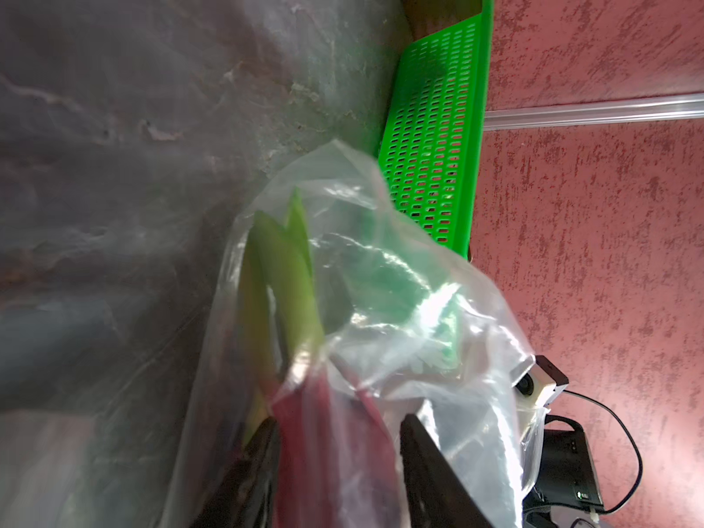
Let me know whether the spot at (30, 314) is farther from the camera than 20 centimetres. no
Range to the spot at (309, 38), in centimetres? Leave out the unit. 17.6
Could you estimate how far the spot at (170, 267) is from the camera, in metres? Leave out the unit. 0.106
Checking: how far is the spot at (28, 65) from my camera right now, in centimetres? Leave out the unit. 6.6
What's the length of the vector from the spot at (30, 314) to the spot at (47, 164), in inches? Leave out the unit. 1.4
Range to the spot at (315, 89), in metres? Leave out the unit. 0.189
